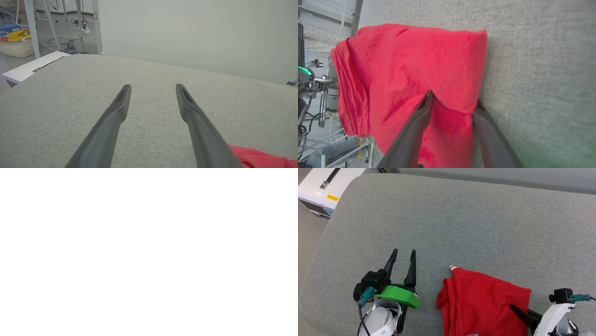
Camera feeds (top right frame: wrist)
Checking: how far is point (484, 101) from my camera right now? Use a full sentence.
The camera is separated from point (484, 101) by 3.4 inches.

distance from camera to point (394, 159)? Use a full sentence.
The camera is separated from point (394, 159) by 2.2 inches.

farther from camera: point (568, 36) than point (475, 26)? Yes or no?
No.

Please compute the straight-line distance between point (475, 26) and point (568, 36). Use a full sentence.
Point (475, 26) and point (568, 36) are 2.3 inches apart.

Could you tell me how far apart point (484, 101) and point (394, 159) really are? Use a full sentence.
The real-world distance between point (484, 101) and point (394, 159) is approximately 2.7 inches.

